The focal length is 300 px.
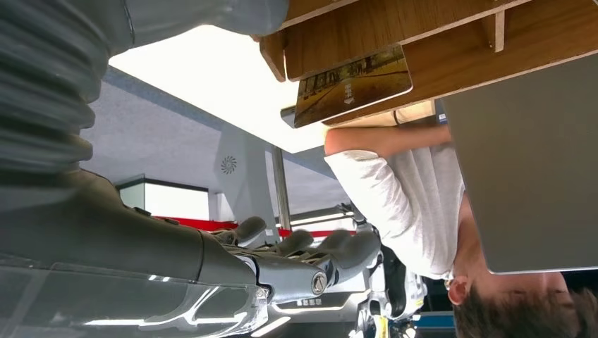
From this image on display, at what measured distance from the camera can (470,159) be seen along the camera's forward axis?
25.3cm

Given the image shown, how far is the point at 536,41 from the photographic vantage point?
0.416 feet

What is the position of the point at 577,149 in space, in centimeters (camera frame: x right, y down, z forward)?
(20.0, -1.7, 21.5)

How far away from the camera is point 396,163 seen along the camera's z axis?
571 millimetres

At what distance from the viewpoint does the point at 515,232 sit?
8.61 inches

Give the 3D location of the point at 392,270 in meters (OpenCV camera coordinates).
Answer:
(0.512, 0.532, 1.646)

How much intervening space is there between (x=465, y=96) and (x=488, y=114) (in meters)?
0.027

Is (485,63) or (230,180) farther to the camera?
(230,180)

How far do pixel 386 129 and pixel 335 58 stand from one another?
40.0 cm

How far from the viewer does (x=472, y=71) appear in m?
0.136

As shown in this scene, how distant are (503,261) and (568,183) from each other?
0.071 m

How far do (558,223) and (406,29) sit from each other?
0.185 meters

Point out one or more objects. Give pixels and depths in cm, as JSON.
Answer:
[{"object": "card", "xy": [352, 82], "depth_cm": 12.9}]

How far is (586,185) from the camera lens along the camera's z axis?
0.207 m

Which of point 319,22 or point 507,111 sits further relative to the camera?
point 507,111

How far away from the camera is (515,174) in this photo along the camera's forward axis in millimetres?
231

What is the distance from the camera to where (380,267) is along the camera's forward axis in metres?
1.624
